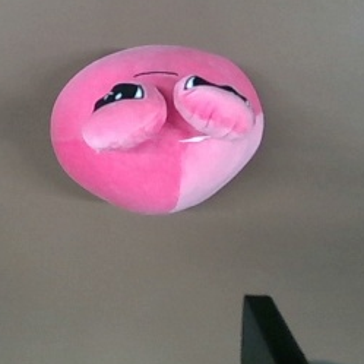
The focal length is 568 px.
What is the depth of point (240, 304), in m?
0.602
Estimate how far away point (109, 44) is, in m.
0.562
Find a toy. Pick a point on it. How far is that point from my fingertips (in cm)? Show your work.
Where the fingertips would meet: pixel (81, 309), depth ~ 16.4 cm
Toy: pixel (157, 130), depth ~ 39.0 cm
Forward = object depth - fingertip depth = 39.0 - 16.4 = 22.6 cm
Right of the fingertips ~ 3.7 cm
Down from the fingertips ~ -4.1 cm
Distance = sqrt(forward**2 + right**2 + down**2) = sqrt(22.6**2 + 3.7**2 + (-4.1)**2) = 23.3 cm
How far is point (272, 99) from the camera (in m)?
0.567
